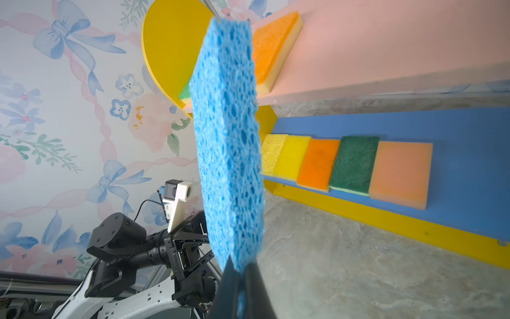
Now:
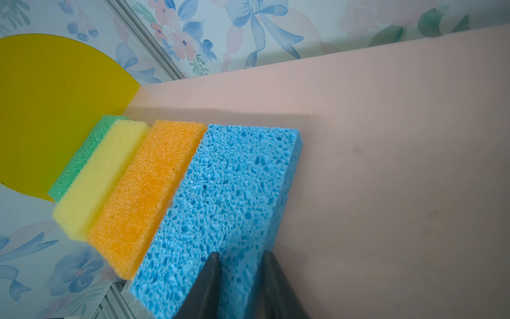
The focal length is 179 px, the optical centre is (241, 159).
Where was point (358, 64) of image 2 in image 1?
out of view
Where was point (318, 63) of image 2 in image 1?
out of view
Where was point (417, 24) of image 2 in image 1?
out of view
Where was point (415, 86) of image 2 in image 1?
out of view
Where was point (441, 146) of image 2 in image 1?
out of view
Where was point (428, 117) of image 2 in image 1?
out of view
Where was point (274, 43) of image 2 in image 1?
out of view
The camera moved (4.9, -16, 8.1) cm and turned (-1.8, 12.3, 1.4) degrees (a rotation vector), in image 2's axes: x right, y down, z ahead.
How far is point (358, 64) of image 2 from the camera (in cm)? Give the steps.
Same point in image 1: out of view, so can't triangulate
Estimated depth ≈ 13.2 cm
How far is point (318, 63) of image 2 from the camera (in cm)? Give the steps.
Same point in image 1: out of view, so can't triangulate
Estimated depth ≈ 15.1 cm
